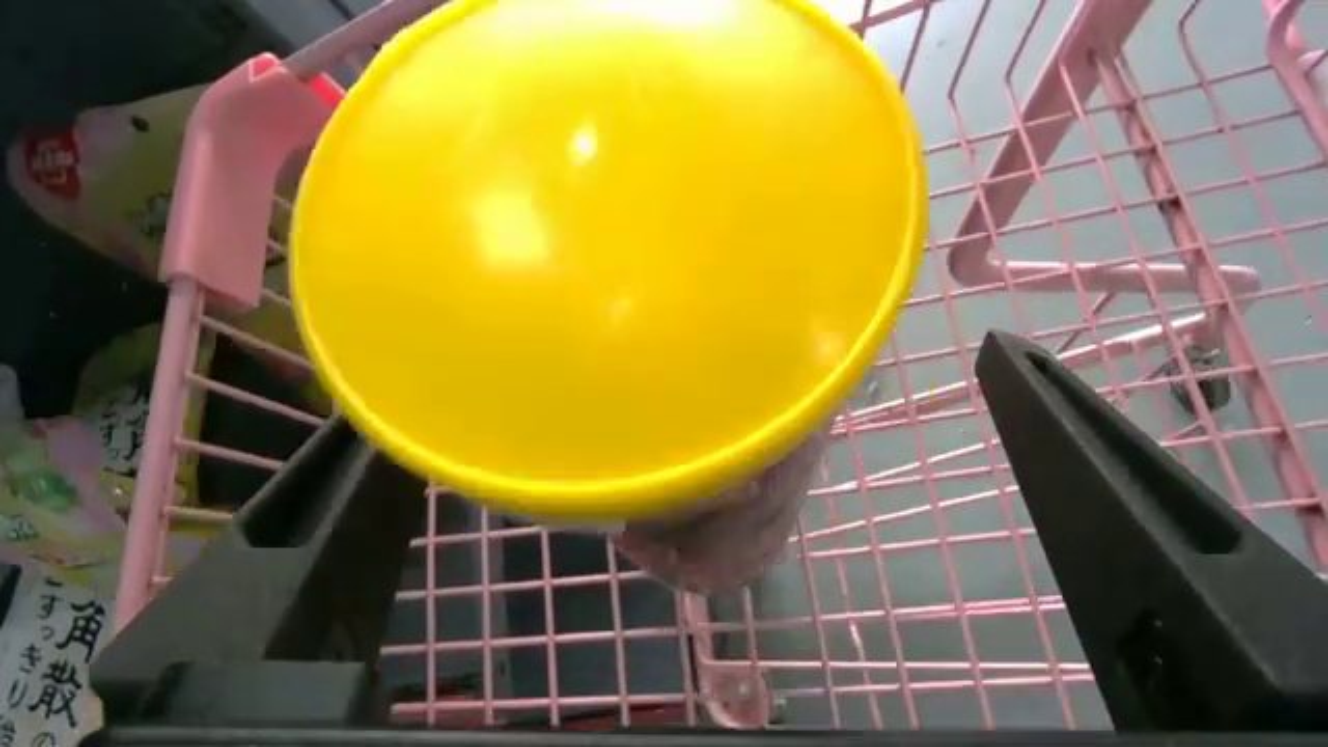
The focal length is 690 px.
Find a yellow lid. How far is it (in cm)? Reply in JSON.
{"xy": [606, 235], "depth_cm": 7.3}
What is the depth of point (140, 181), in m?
0.311
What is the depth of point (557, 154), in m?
0.076
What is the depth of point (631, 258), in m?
0.072
